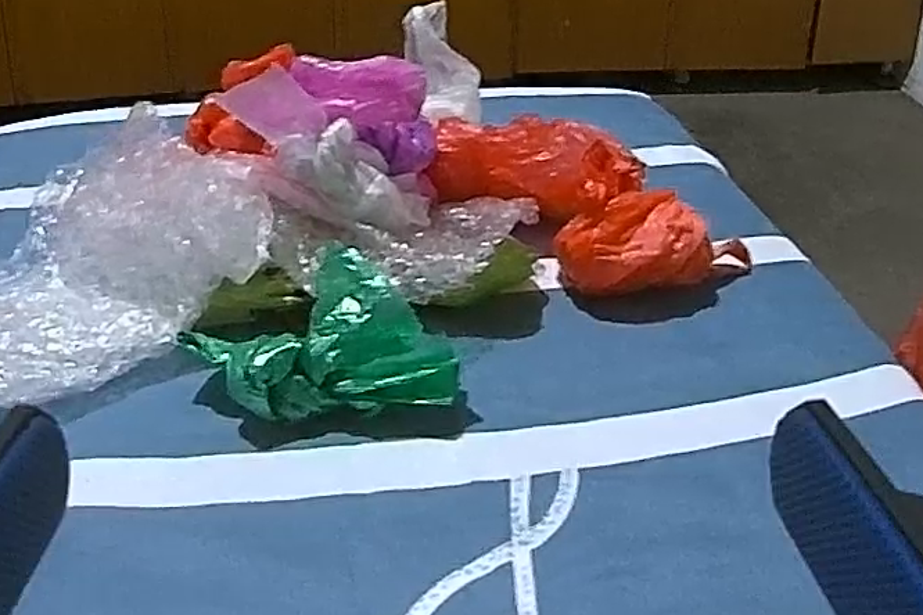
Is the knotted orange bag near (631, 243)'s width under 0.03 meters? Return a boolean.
false
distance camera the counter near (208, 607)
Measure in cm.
25.9 centimeters
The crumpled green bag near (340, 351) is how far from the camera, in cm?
34.0 centimeters
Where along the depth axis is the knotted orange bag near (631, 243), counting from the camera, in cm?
41.3 centimeters
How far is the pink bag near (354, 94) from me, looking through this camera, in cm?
39.6 centimeters
